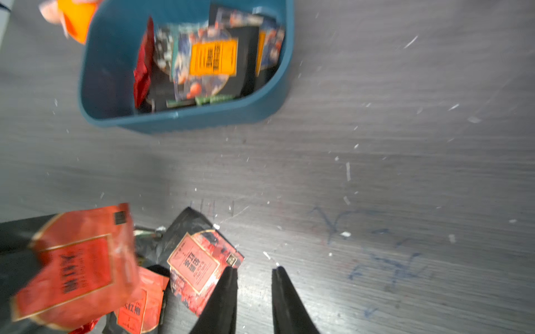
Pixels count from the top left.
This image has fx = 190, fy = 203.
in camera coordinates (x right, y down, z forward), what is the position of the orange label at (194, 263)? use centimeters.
(-7.3, 9.9, 20.7)
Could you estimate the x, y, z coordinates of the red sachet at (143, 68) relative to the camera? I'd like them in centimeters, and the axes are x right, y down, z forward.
(-13.3, -10.6, 21.4)
